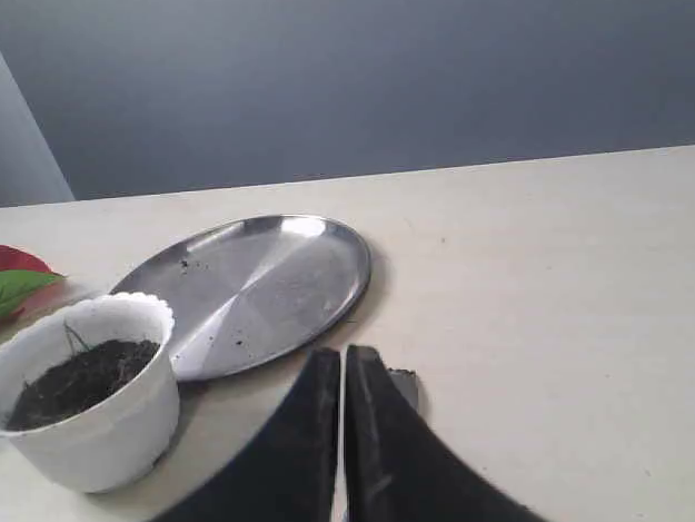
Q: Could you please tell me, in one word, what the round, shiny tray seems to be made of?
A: Metal
Q: What's the distance between the plate near (259, 285) and the pot near (103, 442)?
A: 22.2cm
Q: camera distance: the plate near (259, 285) less than the pot near (103, 442)? Answer yes or no.
A: No
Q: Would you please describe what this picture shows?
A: A dark gripper reaches over a pale tabletop that holds a round silver tray, a white pot of soil, and something red and green at the left edge.
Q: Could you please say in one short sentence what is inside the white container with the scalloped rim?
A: Dark soil is inside the white container.
